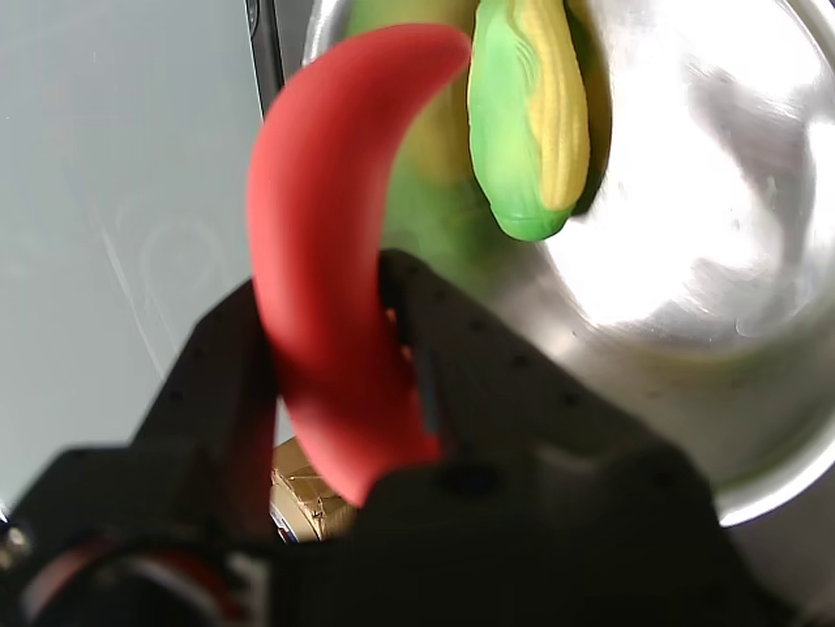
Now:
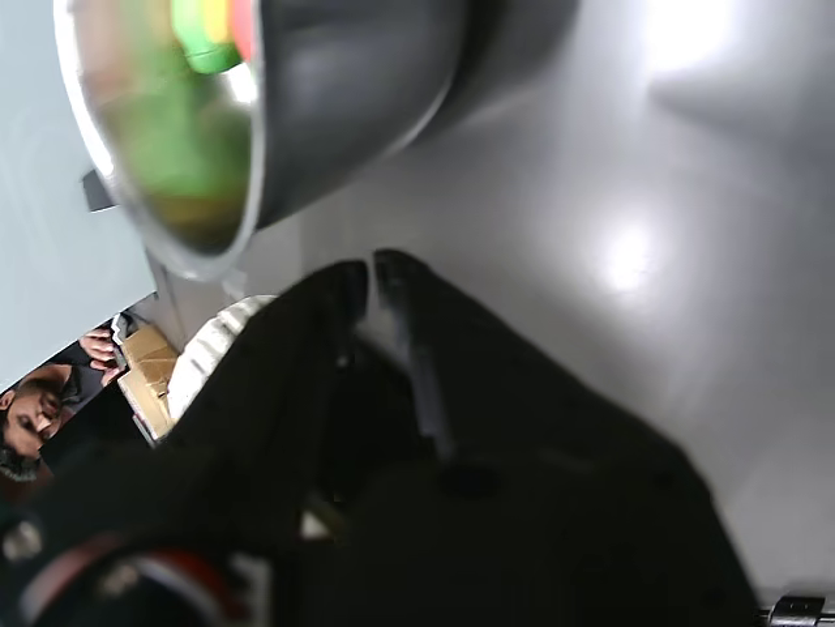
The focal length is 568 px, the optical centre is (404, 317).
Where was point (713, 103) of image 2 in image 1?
out of view
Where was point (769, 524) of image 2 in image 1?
out of view
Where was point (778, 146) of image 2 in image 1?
out of view
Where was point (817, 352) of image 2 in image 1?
out of view
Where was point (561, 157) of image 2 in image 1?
out of view
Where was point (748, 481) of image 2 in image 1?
out of view
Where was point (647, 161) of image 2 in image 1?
out of view
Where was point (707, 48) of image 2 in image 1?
out of view
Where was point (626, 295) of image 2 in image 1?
out of view
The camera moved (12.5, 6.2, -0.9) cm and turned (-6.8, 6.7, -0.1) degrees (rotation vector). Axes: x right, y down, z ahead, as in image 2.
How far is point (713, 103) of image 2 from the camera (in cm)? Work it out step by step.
Match in image 1: out of view, so can't triangulate
Depth: about 13.9 cm
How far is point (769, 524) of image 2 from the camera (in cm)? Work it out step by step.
Match in image 1: out of view, so can't triangulate
Depth: about 19.0 cm
